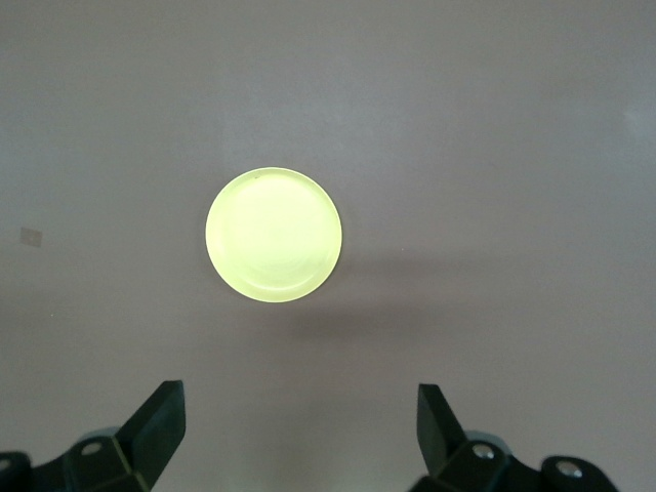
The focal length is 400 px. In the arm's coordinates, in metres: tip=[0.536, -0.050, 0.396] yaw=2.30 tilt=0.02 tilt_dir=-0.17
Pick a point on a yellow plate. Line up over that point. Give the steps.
Yellow plate: pixel (274, 228)
Going straight down, the gripper lands at: (323, 254)
Offset right in the picture ≈ -0.069 m
Offset up in the picture ≈ 0.037 m
Picture right, in the arm's axes = (cos(yaw), sin(yaw)) = (cos(2.30), sin(2.30)) = (-0.666, 0.746)
Picture up, in the arm's axes = (-sin(yaw), cos(yaw)) = (-0.746, -0.666)
Move = offset right * picture right + offset up * picture up = -0.069 * (-0.666, 0.746) + 0.037 * (-0.746, -0.666) = (0.018, -0.076) m
Goal = tip + move = (0.536, -0.050) + (0.018, -0.076) = (0.554, -0.126) m
Length of the move = sqrt(0.018^2 + (-0.076)^2) = 0.078 m
Lined up already (within 0.02 m)? 0.078 >= 0.02, so no
